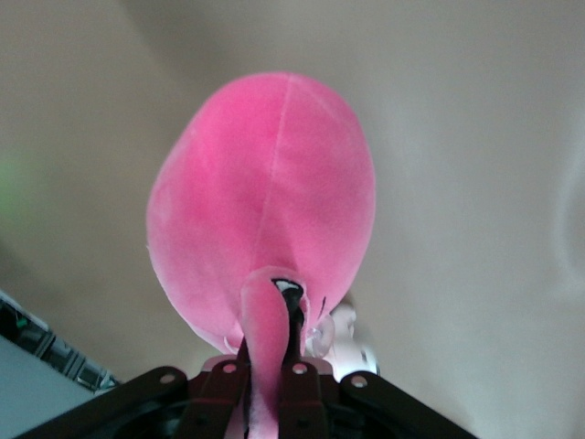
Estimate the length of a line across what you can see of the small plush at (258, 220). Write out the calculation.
Actual size ≈ 14.8 cm
Endpoints: (202, 337), (324, 85)
Apparent size = sqrt((324 - 202)^2 + (337 - 85)^2) = 280 px
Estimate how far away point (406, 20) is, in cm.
38.4
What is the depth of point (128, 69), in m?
0.430
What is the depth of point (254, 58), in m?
0.415
